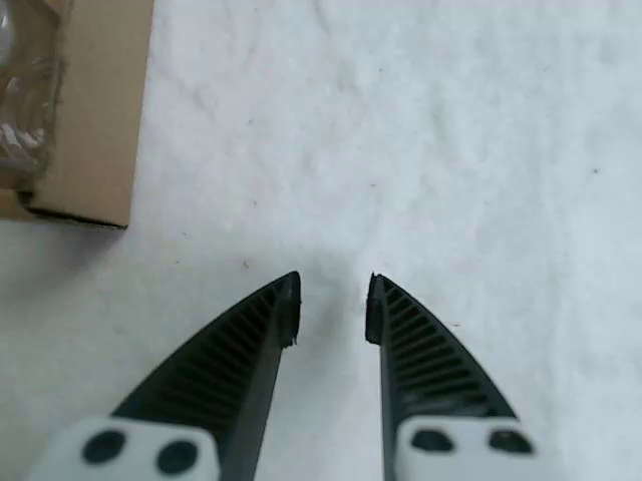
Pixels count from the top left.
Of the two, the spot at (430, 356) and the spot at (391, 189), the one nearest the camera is the spot at (430, 356).
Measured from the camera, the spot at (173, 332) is 18.3 cm away.
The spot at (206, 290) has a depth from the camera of 18.6 cm.
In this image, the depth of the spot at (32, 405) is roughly 17.6 cm.
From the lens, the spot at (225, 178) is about 19.0 cm away.
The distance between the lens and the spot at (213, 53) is 19.5 cm.
